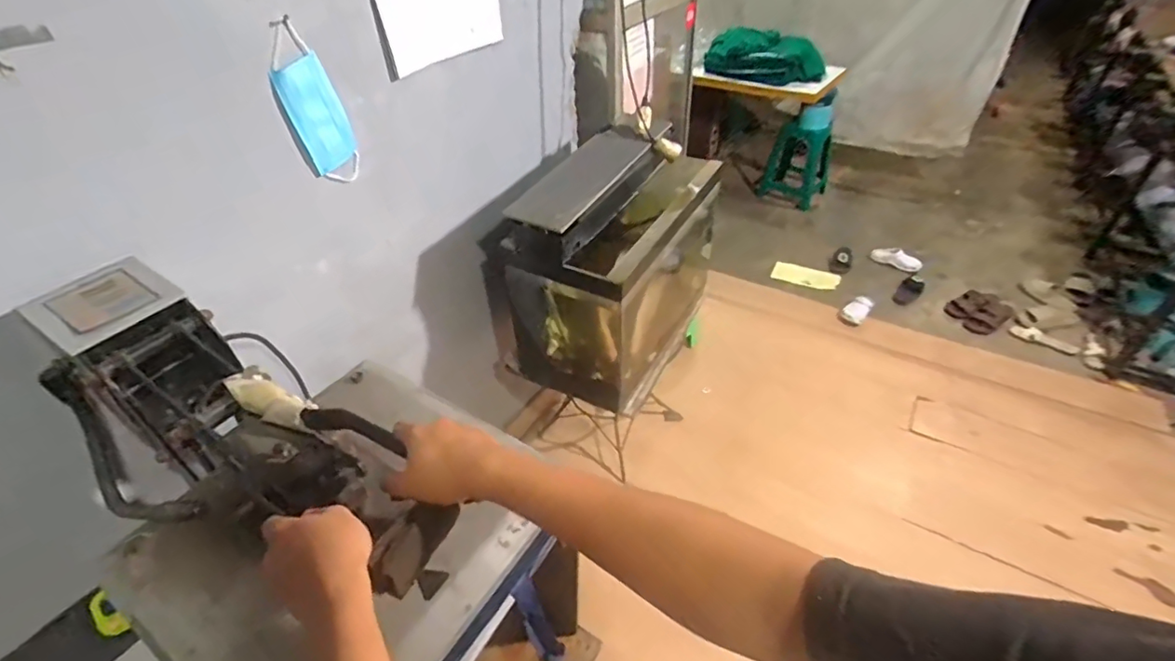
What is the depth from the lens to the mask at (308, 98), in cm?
89.2
